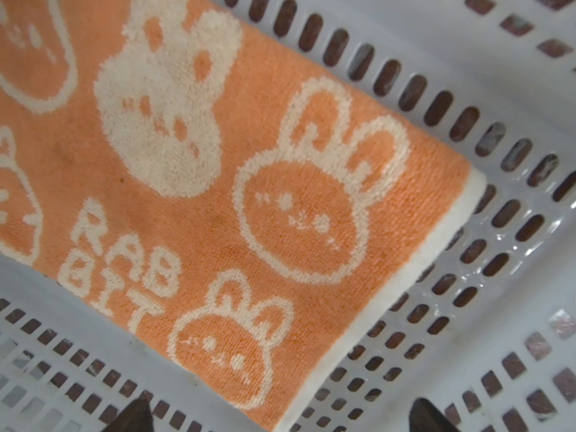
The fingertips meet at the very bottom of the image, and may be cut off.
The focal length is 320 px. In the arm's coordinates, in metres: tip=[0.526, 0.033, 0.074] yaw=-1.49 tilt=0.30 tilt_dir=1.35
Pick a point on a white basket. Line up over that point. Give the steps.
White basket: pixel (567, 297)
Spot straight below the gripper: (305, 339)
Error right in the image: about 0.092 m
Error up in the image: about 0.020 m
Image right, in the arm's axes = (cos(yaw), sin(yaw)) = (cos(-1.49), sin(-1.49)) = (0.081, -0.997)
Image up, in the arm's axes = (-sin(yaw), cos(yaw)) = (0.997, 0.081)
Move = error right * image right + error up * image up = 0.092 * (0.081, -0.997) + 0.020 * (0.997, 0.081) = (0.027, -0.090) m
Target = tip + move = (0.526, 0.033) + (0.027, -0.090) = (0.553, -0.057) m
Distance to move = sqrt(0.027^2 + (-0.090)^2) = 0.094 m
Lined up to begin with (within 0.02 m)? 0.094 >= 0.02, so no
